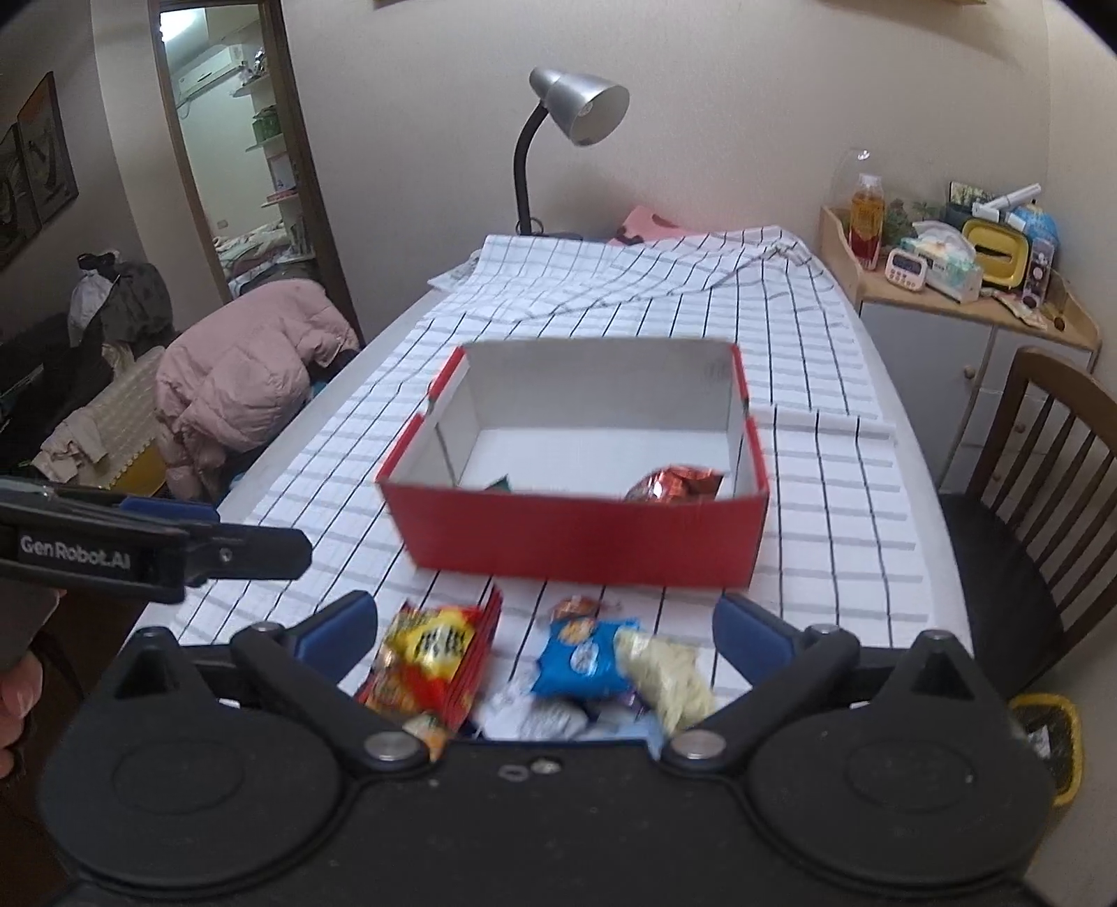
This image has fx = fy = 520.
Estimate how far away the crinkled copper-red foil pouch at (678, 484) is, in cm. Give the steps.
Physical size ~ 6.9 cm
Edge pixels: (637, 484), (721, 484)
Size in the image = 721 - 637 = 84 px
Depth = focal length * physical size / size in the image = 520 * 6.9 / 84 = 42.7 cm
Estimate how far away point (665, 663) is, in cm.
29.3
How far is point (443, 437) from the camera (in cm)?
48.0
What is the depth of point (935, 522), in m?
0.395
